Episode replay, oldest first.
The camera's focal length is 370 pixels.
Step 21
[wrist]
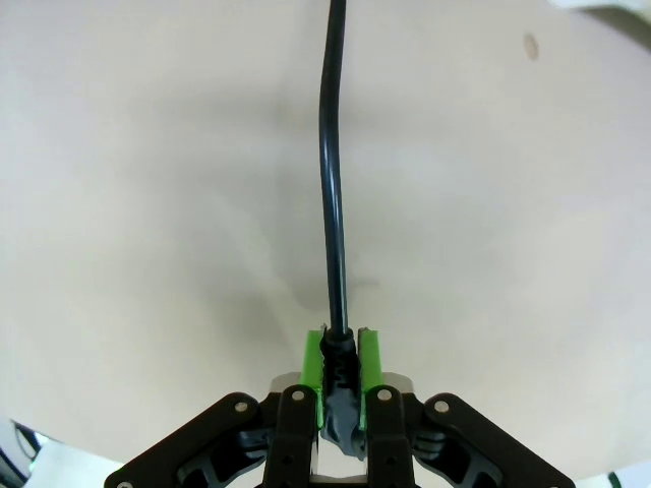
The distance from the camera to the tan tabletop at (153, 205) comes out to 18.8 cm.
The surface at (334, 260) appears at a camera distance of 12.4 cm.
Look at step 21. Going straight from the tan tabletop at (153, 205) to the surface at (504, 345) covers 23.2 cm.
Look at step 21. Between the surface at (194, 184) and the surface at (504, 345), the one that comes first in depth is the surface at (194, 184).
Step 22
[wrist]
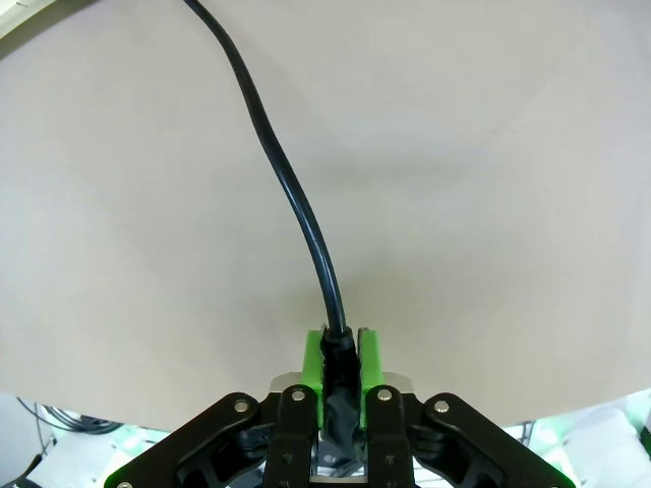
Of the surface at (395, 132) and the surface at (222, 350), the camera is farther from the surface at (222, 350).
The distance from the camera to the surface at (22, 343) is 30.4 cm.
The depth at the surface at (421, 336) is 25.7 cm.
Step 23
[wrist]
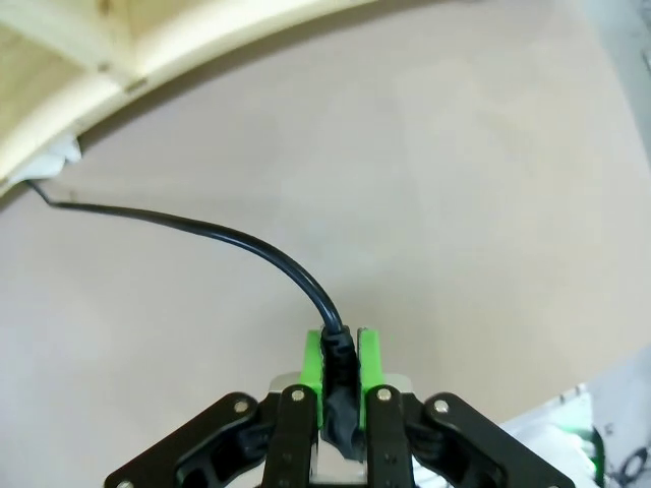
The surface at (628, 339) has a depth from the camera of 29.5 cm.
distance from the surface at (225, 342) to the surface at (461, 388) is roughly 22.2 cm
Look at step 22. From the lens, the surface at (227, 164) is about 24.4 cm away.
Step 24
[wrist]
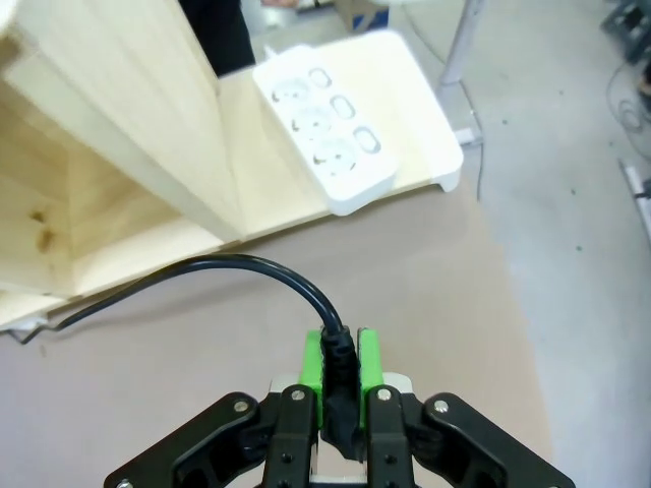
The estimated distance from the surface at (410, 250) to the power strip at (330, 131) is 15.3 cm.
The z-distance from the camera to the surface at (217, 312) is 38.5 cm.
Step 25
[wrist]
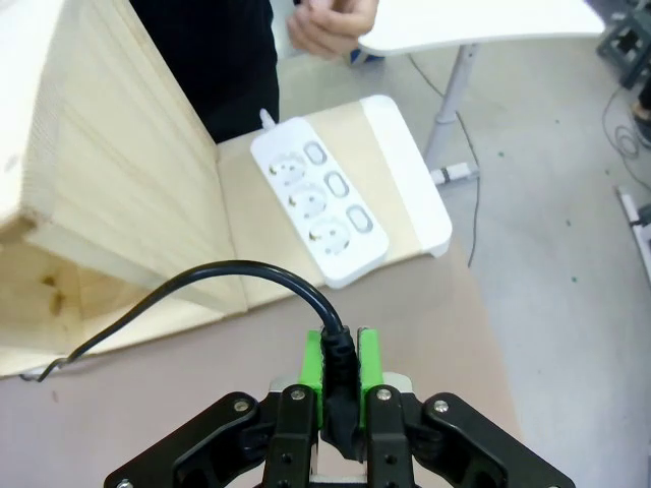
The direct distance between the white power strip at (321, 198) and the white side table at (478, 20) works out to 51.7 cm.
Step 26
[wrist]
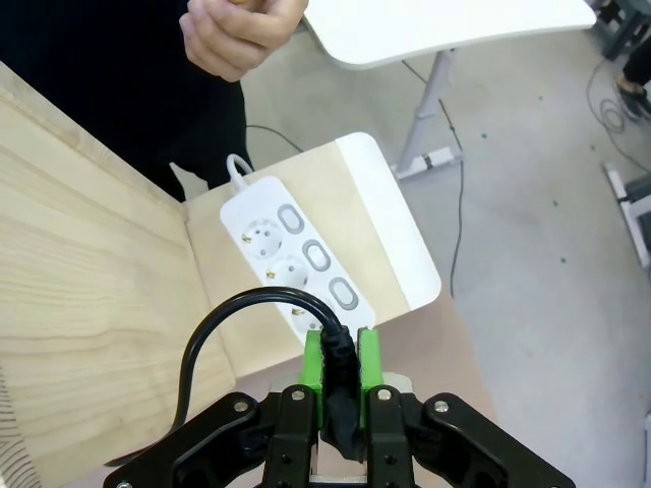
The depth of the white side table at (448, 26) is 50.3 cm.
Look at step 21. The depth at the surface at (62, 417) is 23.8 cm.
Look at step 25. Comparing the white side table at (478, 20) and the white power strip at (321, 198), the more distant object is the white side table.
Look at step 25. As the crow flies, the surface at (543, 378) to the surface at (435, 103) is 127.7 cm.
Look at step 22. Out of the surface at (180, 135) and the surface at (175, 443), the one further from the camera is the surface at (180, 135).
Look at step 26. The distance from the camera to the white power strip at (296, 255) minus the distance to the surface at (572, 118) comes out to -113.5 cm.
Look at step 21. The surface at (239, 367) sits 21.8 cm from the camera.
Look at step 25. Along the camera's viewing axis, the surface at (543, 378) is 120.1 cm out.
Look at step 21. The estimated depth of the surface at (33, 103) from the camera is 16.7 cm.
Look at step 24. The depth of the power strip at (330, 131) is 31.8 cm.
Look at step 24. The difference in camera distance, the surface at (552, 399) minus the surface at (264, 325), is 77.7 cm.
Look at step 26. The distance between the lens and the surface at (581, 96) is 149.6 cm.
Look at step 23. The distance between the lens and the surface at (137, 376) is 33.0 cm.
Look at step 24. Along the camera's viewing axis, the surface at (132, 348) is 38.2 cm out.
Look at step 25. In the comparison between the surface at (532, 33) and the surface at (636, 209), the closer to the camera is the surface at (532, 33).
